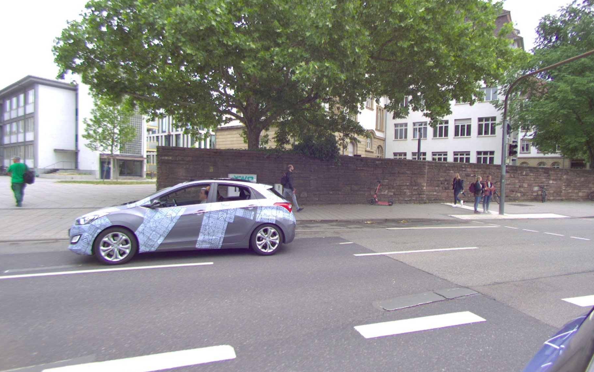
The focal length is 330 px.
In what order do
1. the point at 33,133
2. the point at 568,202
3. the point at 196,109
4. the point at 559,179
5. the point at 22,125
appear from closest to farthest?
the point at 196,109 < the point at 568,202 < the point at 559,179 < the point at 33,133 < the point at 22,125

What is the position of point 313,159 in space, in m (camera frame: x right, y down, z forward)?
(0.75, -1.19, 15.15)

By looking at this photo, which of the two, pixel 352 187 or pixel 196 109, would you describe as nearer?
pixel 352 187

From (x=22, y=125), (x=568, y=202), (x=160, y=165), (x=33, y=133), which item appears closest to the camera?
(x=160, y=165)

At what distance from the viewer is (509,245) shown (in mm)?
7557

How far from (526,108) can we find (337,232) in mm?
25911

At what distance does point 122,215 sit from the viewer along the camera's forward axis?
217 inches

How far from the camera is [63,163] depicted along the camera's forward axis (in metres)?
40.5

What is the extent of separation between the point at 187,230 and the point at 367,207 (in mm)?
10265

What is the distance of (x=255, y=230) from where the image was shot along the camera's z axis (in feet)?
20.5

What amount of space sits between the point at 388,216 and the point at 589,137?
25.8 metres

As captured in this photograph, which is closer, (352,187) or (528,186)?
(352,187)

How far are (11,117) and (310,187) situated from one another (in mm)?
49717

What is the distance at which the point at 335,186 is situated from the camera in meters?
15.7

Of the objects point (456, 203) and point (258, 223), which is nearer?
point (258, 223)

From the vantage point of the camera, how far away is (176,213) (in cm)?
583

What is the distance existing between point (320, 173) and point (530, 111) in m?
19.8

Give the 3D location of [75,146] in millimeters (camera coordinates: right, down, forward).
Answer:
(-28238, -4826, 41177)

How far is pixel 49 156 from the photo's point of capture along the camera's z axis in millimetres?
39194

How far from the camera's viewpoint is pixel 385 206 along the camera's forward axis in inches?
606

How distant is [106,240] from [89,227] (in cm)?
44

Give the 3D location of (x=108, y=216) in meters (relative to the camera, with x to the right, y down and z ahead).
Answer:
(-3.19, 0.50, 5.48)

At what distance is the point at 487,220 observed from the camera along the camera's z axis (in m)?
12.8
